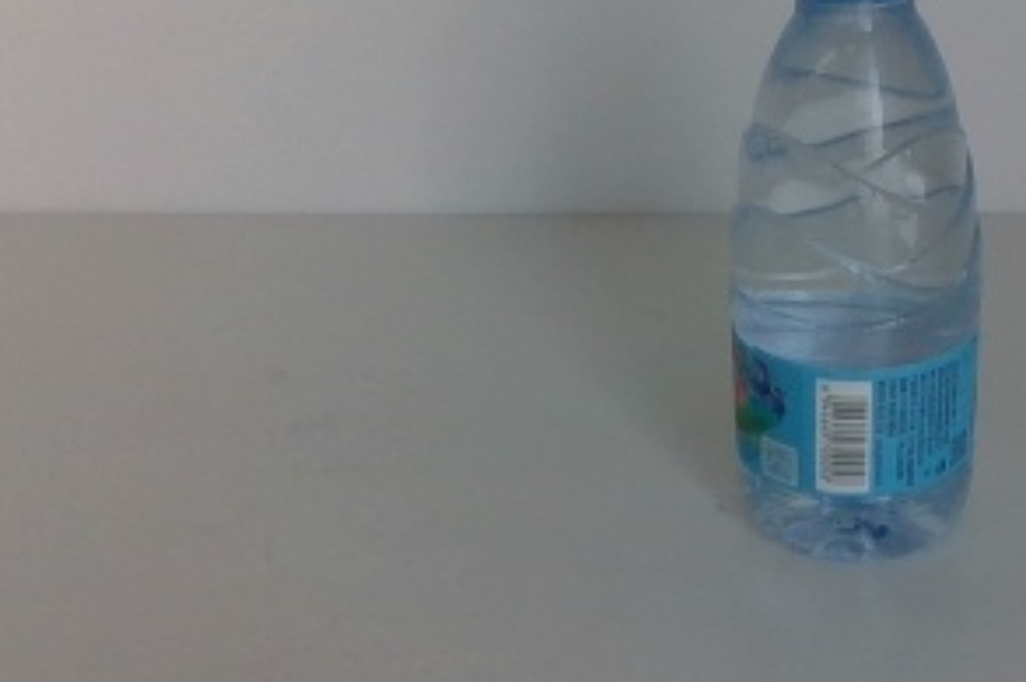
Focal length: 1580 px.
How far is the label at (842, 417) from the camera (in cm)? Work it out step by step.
Real size ≈ 5.9 cm
Endpoints: (737, 419), (972, 415)
Size in pixels = √((972 - 737)² + (419 - 415)²) = 235 px
Depth = focal length × real size / size in pixels = 1580 × 5.9 / 235 = 39.7 cm
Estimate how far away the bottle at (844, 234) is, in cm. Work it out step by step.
Real size ≈ 5.9 cm
Endpoints: (733, 234), (978, 234)
Size in pixels = 978 - 733 = 245 px
Depth = focal length × real size / size in pixels = 1580 × 5.9 / 245 = 38.0 cm
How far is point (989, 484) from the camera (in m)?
0.454
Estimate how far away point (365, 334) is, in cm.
55.5
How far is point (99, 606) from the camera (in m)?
0.413
